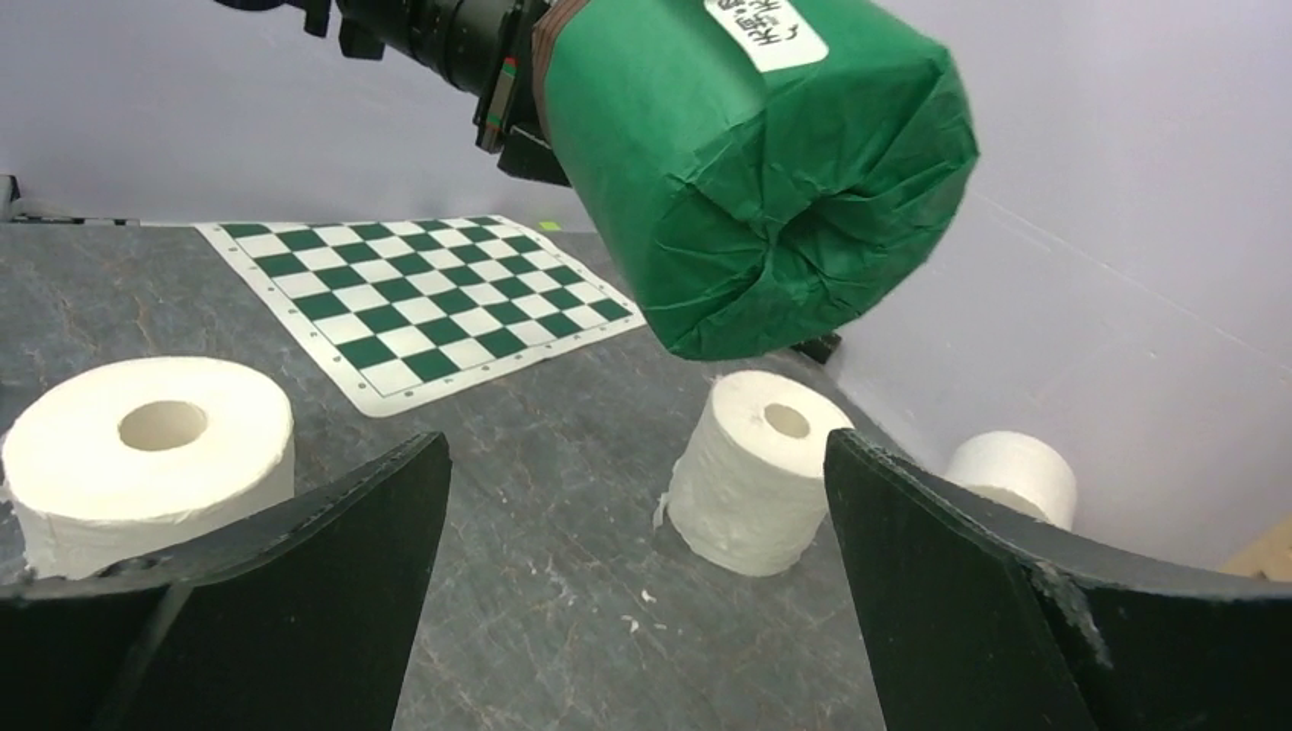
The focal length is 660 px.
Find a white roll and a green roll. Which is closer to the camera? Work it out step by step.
White roll: pixel (747, 506), depth ≈ 43.8 cm
Green roll: pixel (761, 128), depth ≈ 16.1 cm
Depths: 16.1 < 43.8
Closer to the camera: green roll
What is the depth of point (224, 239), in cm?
61.0
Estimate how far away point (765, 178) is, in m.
0.170
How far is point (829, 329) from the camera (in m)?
0.226
